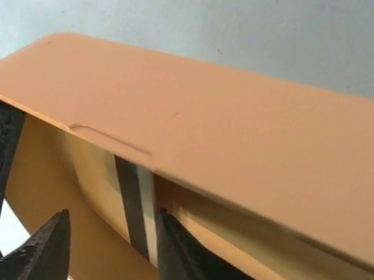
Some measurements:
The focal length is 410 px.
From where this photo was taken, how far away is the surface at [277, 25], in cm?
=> 19.8cm
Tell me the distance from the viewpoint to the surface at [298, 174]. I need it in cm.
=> 9.3cm
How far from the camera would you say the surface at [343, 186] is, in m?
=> 0.090m
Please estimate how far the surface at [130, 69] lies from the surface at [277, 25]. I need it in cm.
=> 9.4cm
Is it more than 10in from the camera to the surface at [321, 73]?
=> no
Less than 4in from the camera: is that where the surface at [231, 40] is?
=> no
